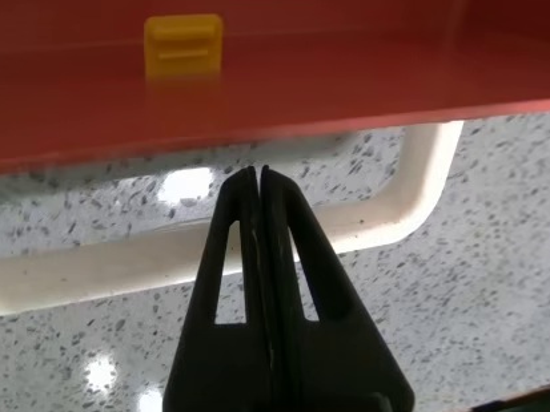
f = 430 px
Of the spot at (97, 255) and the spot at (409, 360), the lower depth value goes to the spot at (97, 255).
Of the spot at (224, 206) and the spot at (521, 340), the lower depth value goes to the spot at (224, 206).
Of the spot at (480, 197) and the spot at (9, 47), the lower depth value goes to the spot at (9, 47).
